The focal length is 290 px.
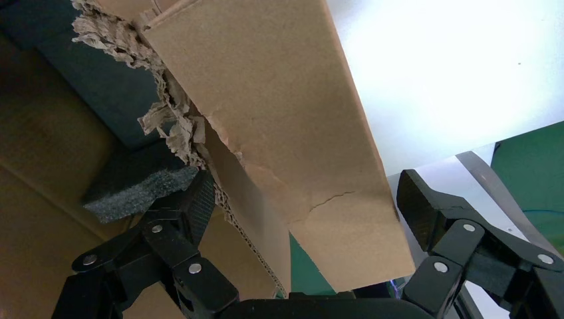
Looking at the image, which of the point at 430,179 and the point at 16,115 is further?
the point at 430,179

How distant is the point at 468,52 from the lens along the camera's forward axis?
0.321 metres

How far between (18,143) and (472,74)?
0.522m

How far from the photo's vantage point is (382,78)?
13.22 inches

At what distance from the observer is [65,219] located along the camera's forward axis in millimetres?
347

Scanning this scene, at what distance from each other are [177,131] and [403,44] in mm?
266

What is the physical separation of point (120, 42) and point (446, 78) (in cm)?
34.8

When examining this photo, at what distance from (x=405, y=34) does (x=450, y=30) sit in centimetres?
4.9

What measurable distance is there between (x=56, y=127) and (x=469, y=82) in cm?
50.8

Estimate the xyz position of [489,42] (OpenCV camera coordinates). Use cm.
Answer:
(22.8, -13.2, 31.5)

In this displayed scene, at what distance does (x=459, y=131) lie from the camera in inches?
15.99

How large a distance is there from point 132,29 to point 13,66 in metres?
0.297

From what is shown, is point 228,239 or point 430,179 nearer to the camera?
point 228,239

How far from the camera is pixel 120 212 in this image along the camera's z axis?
383 mm

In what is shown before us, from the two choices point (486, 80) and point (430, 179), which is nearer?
point (486, 80)

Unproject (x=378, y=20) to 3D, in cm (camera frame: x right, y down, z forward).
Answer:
(9.6, -14.3, 28.9)

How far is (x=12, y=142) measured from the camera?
0.308 meters

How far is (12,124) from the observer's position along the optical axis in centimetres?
31.0

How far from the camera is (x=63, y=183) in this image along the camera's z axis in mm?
352

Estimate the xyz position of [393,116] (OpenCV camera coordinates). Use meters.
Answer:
(0.144, -0.061, 0.377)

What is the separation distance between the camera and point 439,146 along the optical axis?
0.423 meters
